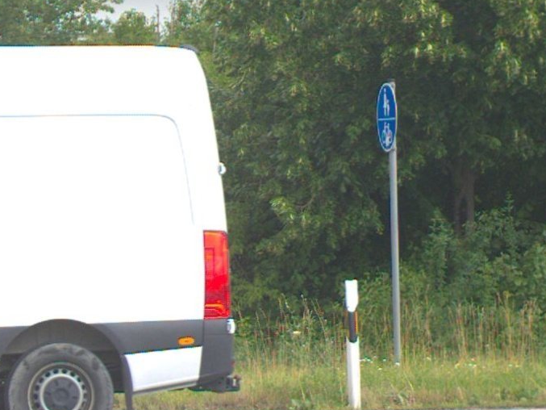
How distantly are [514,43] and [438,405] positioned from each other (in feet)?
28.3

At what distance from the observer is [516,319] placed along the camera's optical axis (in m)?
29.9

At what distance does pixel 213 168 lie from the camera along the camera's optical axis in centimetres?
1806

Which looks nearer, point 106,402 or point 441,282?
point 106,402

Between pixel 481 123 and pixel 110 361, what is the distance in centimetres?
1268

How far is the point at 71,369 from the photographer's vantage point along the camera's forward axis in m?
17.8

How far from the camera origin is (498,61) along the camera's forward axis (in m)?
29.6

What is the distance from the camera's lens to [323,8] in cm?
3224

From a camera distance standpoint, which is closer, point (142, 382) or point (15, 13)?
point (142, 382)

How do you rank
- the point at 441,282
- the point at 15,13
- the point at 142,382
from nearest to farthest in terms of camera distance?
the point at 142,382 < the point at 441,282 < the point at 15,13

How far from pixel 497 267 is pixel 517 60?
244cm

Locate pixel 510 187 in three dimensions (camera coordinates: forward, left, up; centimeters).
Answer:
(3327, -284, 21)

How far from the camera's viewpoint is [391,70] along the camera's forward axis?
2980 centimetres

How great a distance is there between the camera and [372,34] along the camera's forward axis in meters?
29.7

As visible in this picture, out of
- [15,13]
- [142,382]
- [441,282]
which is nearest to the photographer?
[142,382]

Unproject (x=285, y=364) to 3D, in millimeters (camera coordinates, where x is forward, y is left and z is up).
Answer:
(18070, -82, -1034)

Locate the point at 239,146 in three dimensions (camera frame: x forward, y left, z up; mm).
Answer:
(18108, 219, 378)

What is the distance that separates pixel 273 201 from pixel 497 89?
11916 mm

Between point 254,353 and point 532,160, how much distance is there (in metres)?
12.8

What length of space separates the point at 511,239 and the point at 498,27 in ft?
7.44

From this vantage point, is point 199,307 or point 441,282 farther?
point 441,282

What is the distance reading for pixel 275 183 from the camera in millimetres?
18121

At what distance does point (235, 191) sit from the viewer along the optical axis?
18078 millimetres
